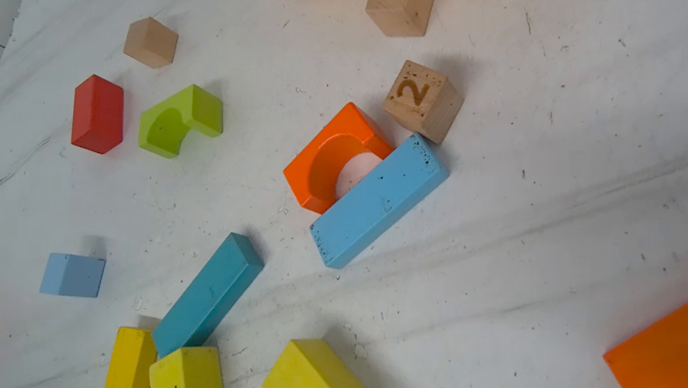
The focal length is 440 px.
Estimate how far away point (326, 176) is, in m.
0.277
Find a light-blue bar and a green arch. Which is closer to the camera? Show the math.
Light-blue bar: pixel (379, 201), depth ≈ 25.2 cm
Green arch: pixel (182, 118), depth ≈ 33.4 cm
Comparison: 25.2 < 33.4
Answer: light-blue bar
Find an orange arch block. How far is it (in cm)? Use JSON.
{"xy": [335, 160], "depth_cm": 27.8}
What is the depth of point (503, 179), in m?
0.238
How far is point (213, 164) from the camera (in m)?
0.348
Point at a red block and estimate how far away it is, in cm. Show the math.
Pixel: (98, 114)
Opposite edges: (95, 152), (102, 78)
Apparent size = √((102 − 95)² + (152 − 78)²) = 74 px
Real size ≈ 6.6 cm
Depth = focal length × real size / apparent size = 440 × 6.6 / 74 = 39.2 cm
